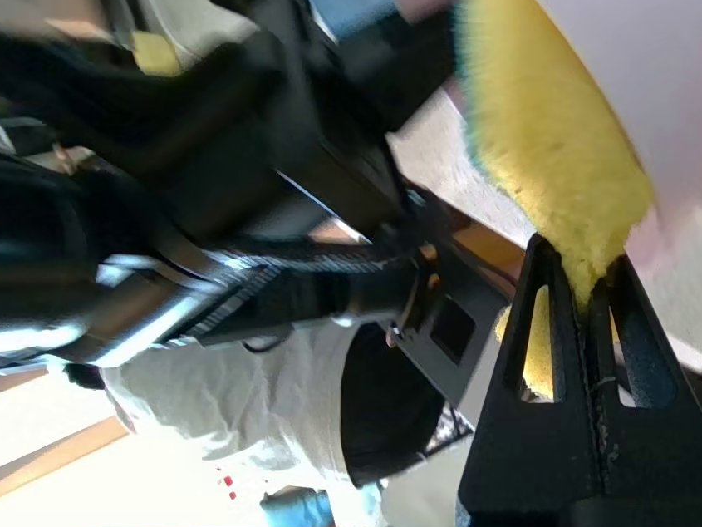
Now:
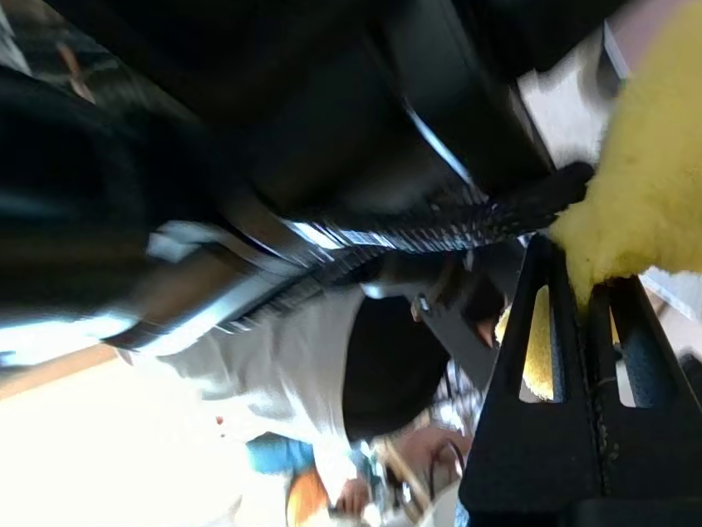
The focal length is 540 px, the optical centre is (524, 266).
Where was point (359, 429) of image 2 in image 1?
[363, 471]
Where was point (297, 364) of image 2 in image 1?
[293, 410]
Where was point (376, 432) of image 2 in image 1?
[382, 474]
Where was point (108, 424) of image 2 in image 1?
[121, 502]
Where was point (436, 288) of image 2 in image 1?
[405, 314]
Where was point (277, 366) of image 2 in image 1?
[274, 415]
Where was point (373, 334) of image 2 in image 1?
[365, 374]
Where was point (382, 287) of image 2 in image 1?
[354, 318]
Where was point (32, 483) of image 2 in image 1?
out of view
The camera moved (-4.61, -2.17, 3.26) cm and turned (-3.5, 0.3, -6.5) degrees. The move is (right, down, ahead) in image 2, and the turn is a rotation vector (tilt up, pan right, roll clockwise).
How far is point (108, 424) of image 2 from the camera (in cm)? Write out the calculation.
Match in image 1: (121, 502)
Lens distortion: small
With the camera's turn undone = (121, 502) rotated by (3.5, -0.3, 6.5) degrees = (104, 419)
Disparity in y = 419 - 424 = -5 px, too small to triangulate
Estimated depth ≈ 305.0 cm
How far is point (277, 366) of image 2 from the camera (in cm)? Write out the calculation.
Match in image 1: (274, 415)
Lens distortion: small
With the camera's turn undone = (274, 415) rotated by (3.5, -0.3, 6.5) degrees = (261, 352)
Disparity in x = 261 - 277 = -16 px
Pixels from centre = 261 - 524 = -263 px
Depth = (focal length × move right - pixels from centre × move ahead) / disparity = (540 × (-4.61) - (-263) × 3.26) / (-16) = (-2489.4 - (-857.38)) / (-16) = -1632.02 / (-16) = 102.0 cm
